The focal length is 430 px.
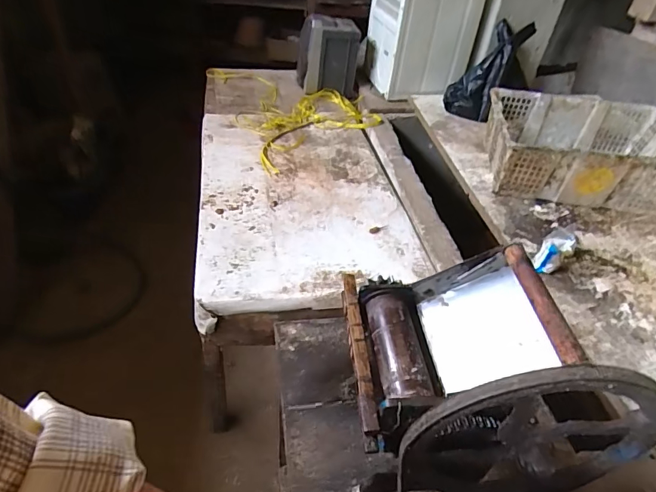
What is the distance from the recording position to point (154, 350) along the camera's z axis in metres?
1.439

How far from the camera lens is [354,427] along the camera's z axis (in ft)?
2.242

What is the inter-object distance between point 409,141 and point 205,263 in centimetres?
103.4

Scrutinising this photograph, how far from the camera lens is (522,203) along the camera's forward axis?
1.162m

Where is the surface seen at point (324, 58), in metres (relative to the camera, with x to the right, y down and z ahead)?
(-0.018, -0.715, 1.627)

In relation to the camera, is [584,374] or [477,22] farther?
[477,22]

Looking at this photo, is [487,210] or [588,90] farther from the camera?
[588,90]

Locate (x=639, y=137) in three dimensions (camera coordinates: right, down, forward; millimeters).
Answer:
(921, -322, 1330)

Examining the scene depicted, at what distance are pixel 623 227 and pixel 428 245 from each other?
49.8cm

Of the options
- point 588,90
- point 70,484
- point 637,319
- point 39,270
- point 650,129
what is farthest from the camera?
point 588,90

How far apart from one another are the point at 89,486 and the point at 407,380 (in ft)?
1.088

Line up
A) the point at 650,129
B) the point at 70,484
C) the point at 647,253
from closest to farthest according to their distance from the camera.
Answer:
the point at 70,484
the point at 647,253
the point at 650,129

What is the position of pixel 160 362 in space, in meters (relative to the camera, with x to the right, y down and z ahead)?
(-0.572, 0.398, 1.419)

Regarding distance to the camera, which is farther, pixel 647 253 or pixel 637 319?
pixel 647 253

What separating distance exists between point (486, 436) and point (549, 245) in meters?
0.630

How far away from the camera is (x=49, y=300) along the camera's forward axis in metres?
1.433

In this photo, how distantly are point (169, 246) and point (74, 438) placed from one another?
151.7cm

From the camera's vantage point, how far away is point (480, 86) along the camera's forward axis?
4.778ft

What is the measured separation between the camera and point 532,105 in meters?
1.326

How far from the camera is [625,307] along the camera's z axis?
918 millimetres

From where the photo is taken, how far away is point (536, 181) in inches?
45.13

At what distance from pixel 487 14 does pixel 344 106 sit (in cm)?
56.5

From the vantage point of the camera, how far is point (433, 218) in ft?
3.769
